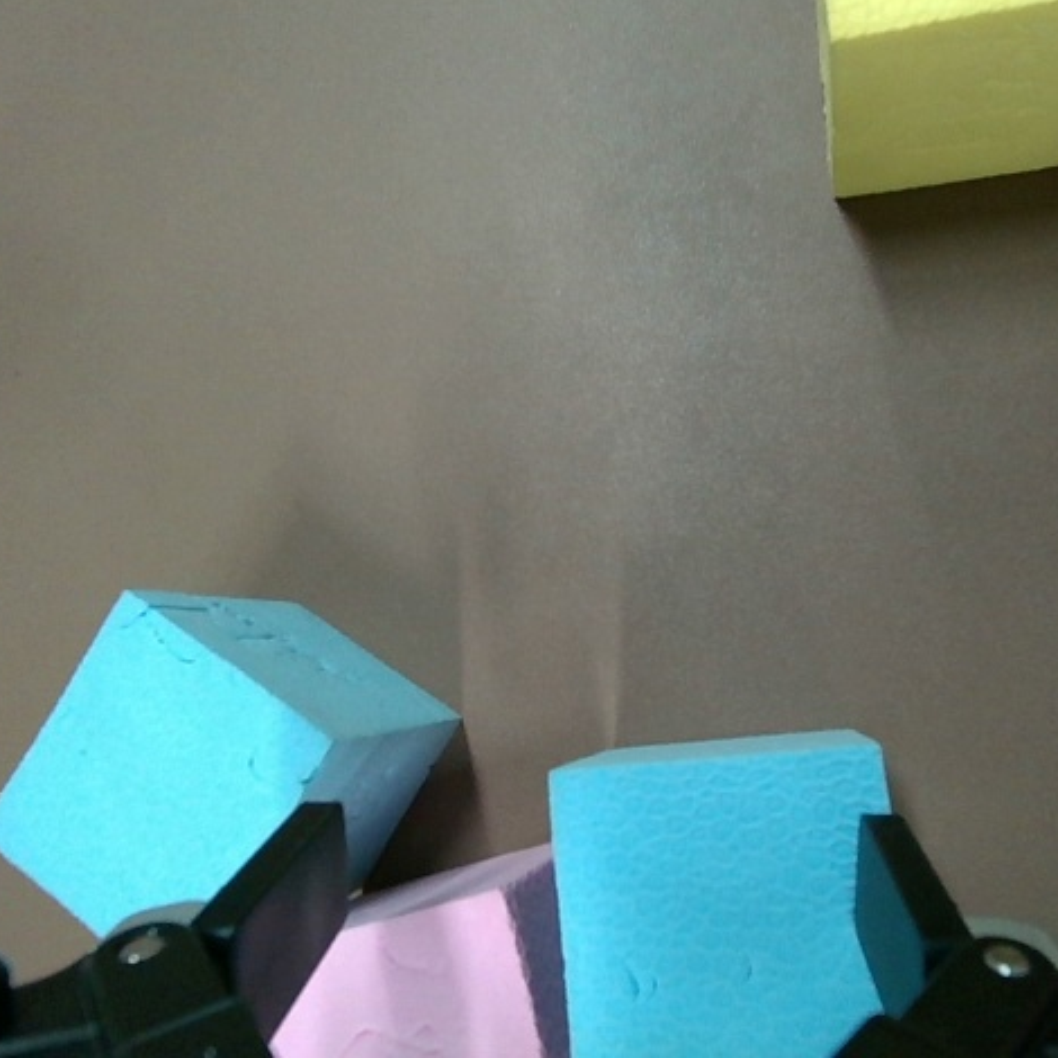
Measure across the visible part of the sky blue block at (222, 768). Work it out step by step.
Physical span ≈ 7.9 cm
Edge pixels: (134, 913), (315, 618)
Span in pixels = √((315 - 134)² + (913 - 618)²) = 346 px
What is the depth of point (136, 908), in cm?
17.0
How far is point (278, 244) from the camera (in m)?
0.260
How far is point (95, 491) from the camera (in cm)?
26.0
